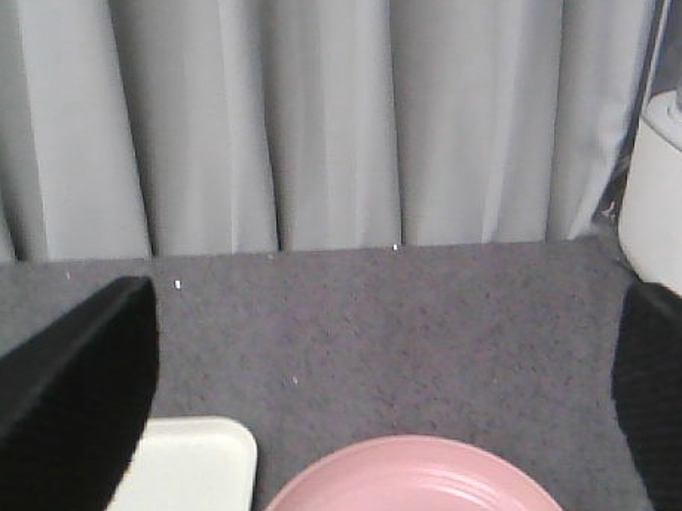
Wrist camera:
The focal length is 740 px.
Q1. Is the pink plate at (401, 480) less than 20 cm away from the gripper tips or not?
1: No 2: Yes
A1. 1: No

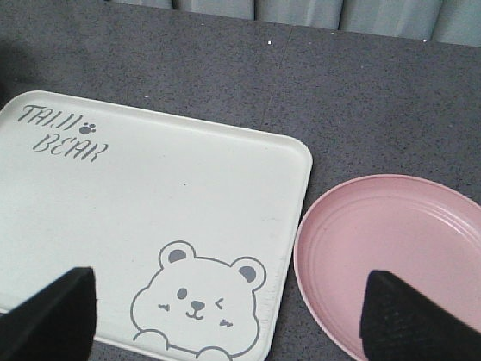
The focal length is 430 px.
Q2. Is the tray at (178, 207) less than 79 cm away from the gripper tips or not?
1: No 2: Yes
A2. 2: Yes

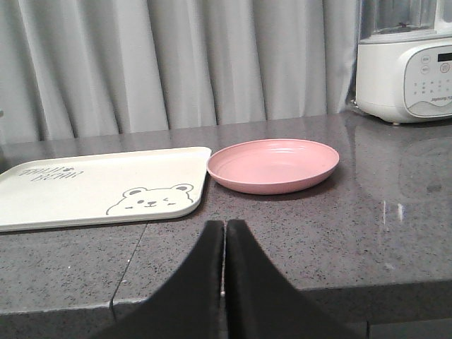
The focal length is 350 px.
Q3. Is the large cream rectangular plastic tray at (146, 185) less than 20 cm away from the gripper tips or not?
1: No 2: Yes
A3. 1: No

